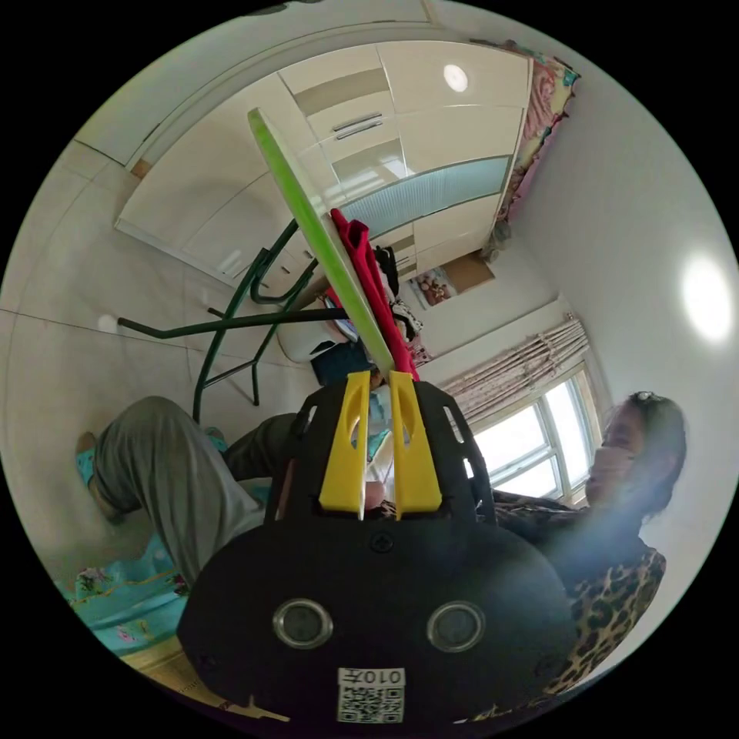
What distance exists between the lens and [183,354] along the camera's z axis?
3.700ft

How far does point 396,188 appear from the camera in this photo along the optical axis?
137.9cm

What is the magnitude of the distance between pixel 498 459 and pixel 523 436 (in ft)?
1.940

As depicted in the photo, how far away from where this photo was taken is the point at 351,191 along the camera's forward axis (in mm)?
1290

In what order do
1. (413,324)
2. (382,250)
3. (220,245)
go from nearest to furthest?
(220,245) → (382,250) → (413,324)

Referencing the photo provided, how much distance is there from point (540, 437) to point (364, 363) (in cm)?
327.8

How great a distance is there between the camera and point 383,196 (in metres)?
1.437

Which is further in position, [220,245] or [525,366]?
[525,366]

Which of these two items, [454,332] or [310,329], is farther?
[454,332]

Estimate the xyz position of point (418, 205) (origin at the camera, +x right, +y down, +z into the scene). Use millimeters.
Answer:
(442, -1628, 1646)

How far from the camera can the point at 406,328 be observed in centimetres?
273.2

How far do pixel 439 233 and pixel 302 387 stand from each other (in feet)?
7.872

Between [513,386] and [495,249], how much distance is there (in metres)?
2.021

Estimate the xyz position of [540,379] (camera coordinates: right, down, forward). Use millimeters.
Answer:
(2384, 34, 2521)

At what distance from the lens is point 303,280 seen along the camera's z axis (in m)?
1.043

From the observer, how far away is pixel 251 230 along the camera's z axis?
1330 mm

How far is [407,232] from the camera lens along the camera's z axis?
2.001m

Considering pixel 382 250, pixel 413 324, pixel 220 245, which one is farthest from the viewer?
pixel 413 324

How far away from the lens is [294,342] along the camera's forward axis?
215.2 centimetres

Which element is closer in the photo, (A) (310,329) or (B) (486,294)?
(A) (310,329)

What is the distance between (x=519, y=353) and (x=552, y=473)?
7.955 ft

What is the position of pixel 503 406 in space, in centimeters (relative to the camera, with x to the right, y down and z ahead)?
(182.7, 40.8, 267.5)

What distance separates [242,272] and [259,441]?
1.806m
